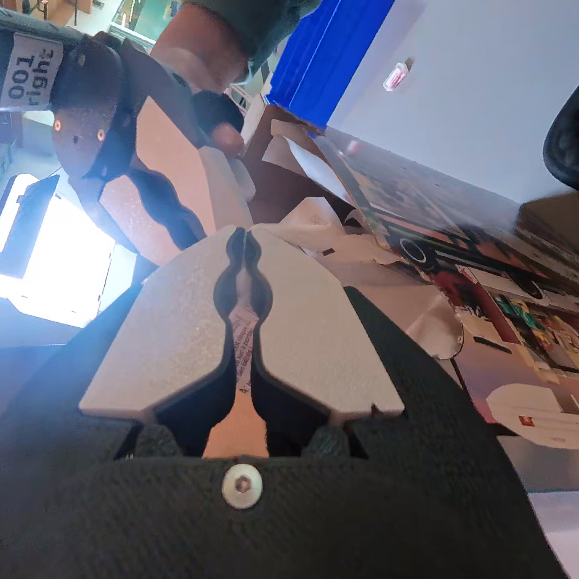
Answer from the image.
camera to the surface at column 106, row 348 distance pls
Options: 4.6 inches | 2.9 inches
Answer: 2.9 inches
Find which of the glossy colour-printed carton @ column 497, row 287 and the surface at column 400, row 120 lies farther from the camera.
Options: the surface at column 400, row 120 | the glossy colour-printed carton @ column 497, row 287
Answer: the surface at column 400, row 120
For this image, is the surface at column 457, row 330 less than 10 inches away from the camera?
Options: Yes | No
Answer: Yes
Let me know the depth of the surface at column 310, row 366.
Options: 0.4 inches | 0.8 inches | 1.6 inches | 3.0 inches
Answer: 3.0 inches
